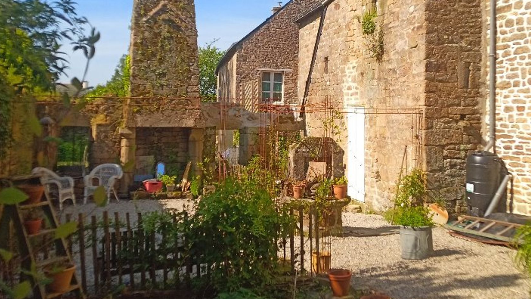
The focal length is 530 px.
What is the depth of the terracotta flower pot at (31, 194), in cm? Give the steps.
Opposite edges: (19, 187), (44, 187)
Actual span ≈ 22.1 cm
Span in pixels = 44 - 19 = 25 px
Depth = focal length · actual span / span in pixels = 530 · 22.1 / 25 = 468.5 cm
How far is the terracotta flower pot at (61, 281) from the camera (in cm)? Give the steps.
Opposite edges: (61, 268), (61, 294)
Actual span ≈ 22.9 cm
Span in pixels = 294 - 268 = 26 px
Depth = focal length · actual span / span in pixels = 530 · 22.9 / 26 = 466.8 cm
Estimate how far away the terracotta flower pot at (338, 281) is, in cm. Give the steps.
Opposite edges: (339, 268), (339, 297)
Actual span ≈ 29.7 cm
Span in pixels = 297 - 268 = 29 px
Depth = focal length · actual span / span in pixels = 530 · 29.7 / 29 = 542.8 cm
